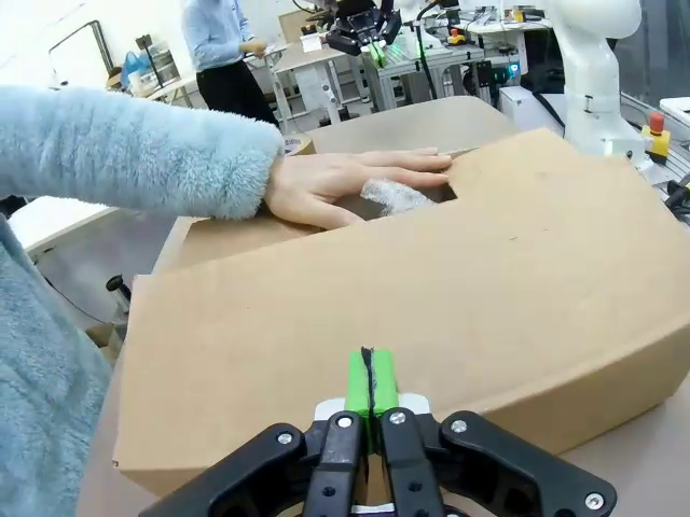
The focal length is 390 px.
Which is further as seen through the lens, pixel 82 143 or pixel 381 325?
pixel 82 143

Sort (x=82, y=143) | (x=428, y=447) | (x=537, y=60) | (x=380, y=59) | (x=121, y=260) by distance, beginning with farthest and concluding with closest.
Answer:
(x=121, y=260) > (x=537, y=60) > (x=380, y=59) > (x=82, y=143) > (x=428, y=447)

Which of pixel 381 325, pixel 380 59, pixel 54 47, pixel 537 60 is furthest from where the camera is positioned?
pixel 54 47

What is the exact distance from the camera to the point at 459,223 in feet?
0.706

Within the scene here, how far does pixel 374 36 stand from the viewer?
51.4 centimetres

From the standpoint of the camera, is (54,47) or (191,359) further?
(54,47)

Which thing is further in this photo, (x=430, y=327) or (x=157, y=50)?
(x=157, y=50)

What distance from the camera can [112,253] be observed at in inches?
103.56

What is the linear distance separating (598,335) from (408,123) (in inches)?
23.91

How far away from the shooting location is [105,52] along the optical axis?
3579 mm

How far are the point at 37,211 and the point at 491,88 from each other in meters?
2.338

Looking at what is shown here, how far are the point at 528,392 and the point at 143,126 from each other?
1.146ft

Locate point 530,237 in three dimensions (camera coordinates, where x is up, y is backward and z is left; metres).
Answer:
(0.014, -0.195, -0.102)

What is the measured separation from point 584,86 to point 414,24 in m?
1.648

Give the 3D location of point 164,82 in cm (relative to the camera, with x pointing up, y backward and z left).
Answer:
(193.9, -355.6, 190.7)

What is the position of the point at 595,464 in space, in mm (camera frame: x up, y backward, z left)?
(-131, -192, -164)

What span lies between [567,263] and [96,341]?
76.71 inches

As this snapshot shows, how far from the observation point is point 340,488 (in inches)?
3.00

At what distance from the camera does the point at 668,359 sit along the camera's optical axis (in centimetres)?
14.2

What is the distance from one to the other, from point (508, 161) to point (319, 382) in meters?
0.241

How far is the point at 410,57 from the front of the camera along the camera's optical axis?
1897 millimetres

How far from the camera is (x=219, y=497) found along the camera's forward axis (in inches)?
2.92

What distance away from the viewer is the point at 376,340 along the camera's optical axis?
0.562 feet
